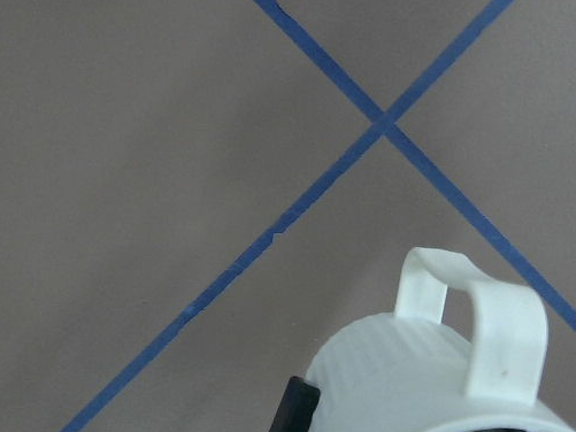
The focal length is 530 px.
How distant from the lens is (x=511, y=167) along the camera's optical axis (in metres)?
0.35

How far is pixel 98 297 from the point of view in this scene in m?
0.37

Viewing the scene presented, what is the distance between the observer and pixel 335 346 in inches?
7.92

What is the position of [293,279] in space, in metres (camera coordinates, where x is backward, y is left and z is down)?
(-0.369, -0.004, 0.044)

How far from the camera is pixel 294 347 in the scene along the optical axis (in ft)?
1.24

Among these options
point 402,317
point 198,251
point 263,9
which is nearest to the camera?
point 402,317

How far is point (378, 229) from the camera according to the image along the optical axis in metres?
0.36

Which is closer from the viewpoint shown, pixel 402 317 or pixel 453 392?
pixel 453 392

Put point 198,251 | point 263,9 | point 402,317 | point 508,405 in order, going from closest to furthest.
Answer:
1. point 508,405
2. point 402,317
3. point 263,9
4. point 198,251

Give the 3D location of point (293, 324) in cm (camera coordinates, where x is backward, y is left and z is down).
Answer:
(-37.4, -0.4, 7.7)

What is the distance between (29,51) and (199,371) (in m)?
0.24

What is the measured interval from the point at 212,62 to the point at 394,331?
0.742ft

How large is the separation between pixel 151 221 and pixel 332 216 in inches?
4.86

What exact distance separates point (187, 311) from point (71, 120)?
151 millimetres

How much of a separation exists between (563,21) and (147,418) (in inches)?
15.31

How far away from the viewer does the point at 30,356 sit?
1.254 ft

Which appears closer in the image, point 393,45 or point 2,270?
point 393,45

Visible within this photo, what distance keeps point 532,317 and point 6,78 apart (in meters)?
0.34

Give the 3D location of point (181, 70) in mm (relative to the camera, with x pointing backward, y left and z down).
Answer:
(-347, 69, -93)

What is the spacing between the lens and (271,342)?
377 mm

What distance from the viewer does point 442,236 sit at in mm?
361

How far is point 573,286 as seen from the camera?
0.36 meters

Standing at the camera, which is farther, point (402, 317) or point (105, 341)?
point (105, 341)
